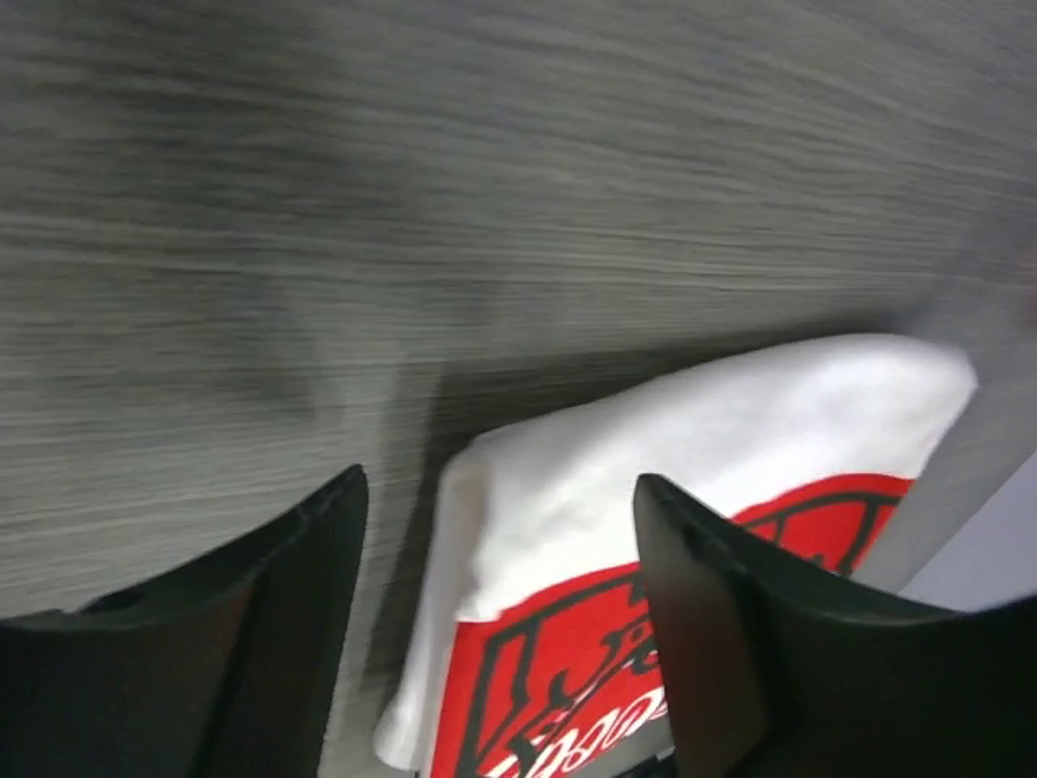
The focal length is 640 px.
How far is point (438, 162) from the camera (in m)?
0.133
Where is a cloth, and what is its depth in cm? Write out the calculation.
Location: (804, 438)
Opposite edges: (379, 723), (884, 336)
Size in pixels = sqrt((884 - 379)**2 + (723 - 336)**2) = 636 px
Real size ~ 25.4 cm
Depth = focal length * real size / size in pixels = 640 * 25.4 / 636 = 25.6 cm
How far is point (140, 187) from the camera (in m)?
0.109
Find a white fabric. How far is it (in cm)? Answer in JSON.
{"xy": [747, 428], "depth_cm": 21.5}
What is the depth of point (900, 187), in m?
0.222
